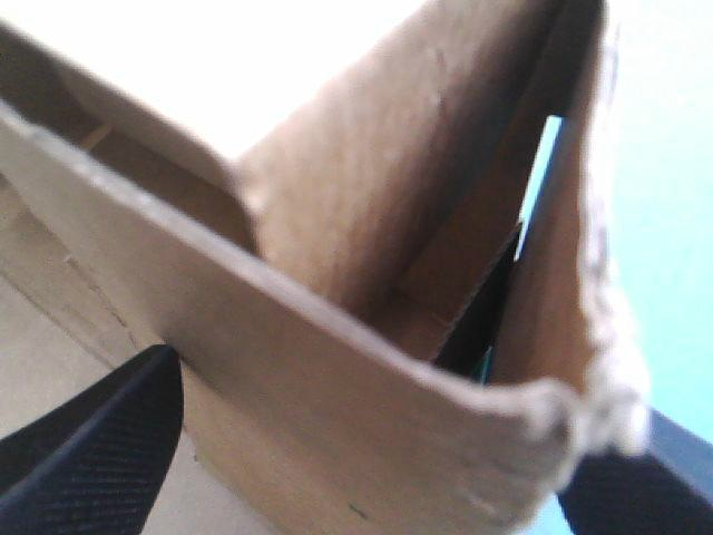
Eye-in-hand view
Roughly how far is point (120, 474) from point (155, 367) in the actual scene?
20mm

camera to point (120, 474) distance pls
94mm

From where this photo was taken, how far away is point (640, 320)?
235mm

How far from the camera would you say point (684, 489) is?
72mm

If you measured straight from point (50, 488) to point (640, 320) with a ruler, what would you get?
228mm

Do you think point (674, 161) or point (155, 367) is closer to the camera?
Point (155, 367)

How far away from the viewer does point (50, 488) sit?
73mm

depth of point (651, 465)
80mm

